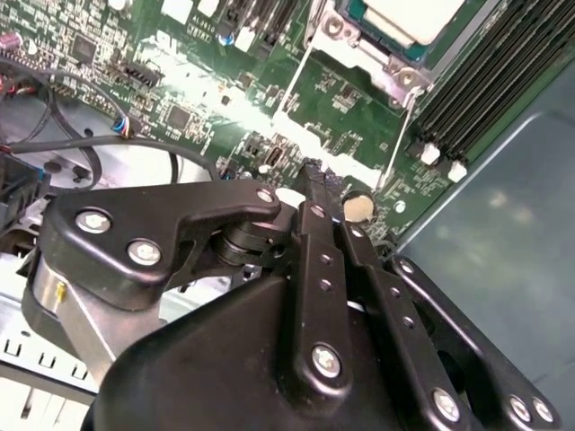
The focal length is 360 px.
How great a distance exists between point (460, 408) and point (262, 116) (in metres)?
0.172

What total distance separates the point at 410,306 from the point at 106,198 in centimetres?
7.8

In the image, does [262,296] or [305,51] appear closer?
[262,296]

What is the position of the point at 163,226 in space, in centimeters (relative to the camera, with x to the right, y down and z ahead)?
(-2.7, 0.3, 7.9)

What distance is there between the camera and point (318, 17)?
0.571 ft

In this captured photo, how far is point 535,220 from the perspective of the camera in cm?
16.0

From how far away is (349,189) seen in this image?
22.8cm

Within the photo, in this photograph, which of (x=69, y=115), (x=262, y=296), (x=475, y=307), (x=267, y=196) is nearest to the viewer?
(x=262, y=296)

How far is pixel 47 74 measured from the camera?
0.196 m

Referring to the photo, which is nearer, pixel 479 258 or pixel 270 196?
pixel 270 196

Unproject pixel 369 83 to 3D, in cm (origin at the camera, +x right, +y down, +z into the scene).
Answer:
(4.5, -7.1, 19.3)

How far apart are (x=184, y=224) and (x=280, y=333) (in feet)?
0.113

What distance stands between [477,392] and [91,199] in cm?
10.2

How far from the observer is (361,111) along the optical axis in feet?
0.660

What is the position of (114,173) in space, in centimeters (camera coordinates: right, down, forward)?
(-11.8, -2.7, 24.4)

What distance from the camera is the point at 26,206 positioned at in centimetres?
17.4

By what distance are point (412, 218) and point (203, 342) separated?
202 millimetres

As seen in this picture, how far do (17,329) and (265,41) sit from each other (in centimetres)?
19.8

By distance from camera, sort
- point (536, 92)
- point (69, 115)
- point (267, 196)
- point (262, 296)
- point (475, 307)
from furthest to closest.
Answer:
point (69, 115) → point (536, 92) → point (475, 307) → point (267, 196) → point (262, 296)

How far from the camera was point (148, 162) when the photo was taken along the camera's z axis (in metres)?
0.238

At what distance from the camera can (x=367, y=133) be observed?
20.7 centimetres

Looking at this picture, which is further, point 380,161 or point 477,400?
point 380,161

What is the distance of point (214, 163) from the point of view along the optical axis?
8.18 inches
